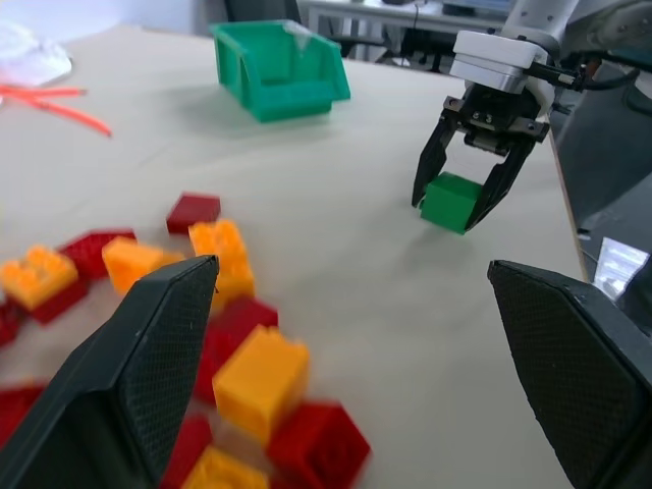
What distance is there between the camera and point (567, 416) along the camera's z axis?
71 mm

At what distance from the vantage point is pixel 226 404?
0.607 feet

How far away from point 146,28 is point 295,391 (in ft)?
2.987

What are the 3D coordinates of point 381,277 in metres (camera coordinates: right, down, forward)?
(0.041, 0.023, 0.291)

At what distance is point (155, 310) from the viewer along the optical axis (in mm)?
68

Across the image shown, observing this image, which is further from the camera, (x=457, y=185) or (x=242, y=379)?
(x=457, y=185)

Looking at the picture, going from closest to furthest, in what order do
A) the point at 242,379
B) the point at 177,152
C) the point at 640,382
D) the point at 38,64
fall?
the point at 640,382 < the point at 242,379 < the point at 177,152 < the point at 38,64

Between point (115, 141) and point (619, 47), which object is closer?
point (619, 47)

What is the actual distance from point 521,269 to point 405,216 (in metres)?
0.262

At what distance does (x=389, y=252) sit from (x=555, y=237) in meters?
0.156

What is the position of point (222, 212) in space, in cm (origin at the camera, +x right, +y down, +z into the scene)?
(-8.5, -2.8, 33.8)

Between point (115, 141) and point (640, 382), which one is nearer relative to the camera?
point (640, 382)

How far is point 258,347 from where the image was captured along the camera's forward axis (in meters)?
0.198

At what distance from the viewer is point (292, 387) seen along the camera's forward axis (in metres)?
0.188

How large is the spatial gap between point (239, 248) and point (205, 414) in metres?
0.105

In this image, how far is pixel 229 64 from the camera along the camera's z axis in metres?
0.525

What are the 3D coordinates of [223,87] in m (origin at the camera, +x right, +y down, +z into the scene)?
(-0.146, -0.231, 0.579)

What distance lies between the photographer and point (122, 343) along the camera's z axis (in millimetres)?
62

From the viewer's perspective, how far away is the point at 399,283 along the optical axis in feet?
0.944

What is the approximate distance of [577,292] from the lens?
74 mm

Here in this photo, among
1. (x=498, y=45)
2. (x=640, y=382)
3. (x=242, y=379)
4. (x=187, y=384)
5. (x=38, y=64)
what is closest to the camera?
(x=640, y=382)

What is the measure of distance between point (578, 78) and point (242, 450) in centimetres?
29.9

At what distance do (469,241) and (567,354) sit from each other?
272mm
